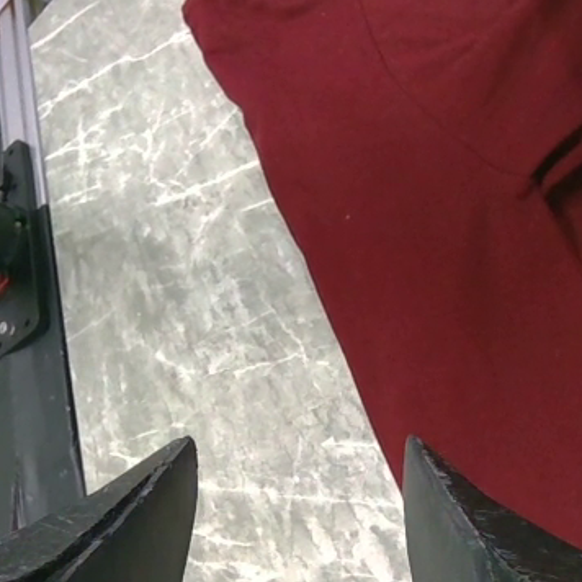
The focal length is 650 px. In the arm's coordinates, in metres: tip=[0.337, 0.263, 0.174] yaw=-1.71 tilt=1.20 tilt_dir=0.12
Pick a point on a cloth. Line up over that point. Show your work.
Cloth: at (548, 192)
Going straight down, the gripper lands at: (513, 492)
Error right in the picture ~ 0.027 m
Error up in the picture ~ 0.130 m
Picture right, in the arm's axes = (cos(yaw), sin(yaw)) = (cos(-1.71), sin(-1.71)) = (-0.139, -0.990)
Picture up, in the arm's axes = (-sin(yaw), cos(yaw)) = (0.990, -0.139)
Move = error right * picture right + error up * picture up = 0.027 * (-0.139, -0.990) + 0.130 * (0.990, -0.139) = (0.125, -0.045) m
New position = tip + move = (0.337, 0.263) + (0.125, -0.045) = (0.462, 0.218) m
Distance to move = sqrt(0.125**2 + (-0.045)**2) = 0.133 m
Lined up before moving (within 0.02 m)? 0.133 >= 0.02, so no
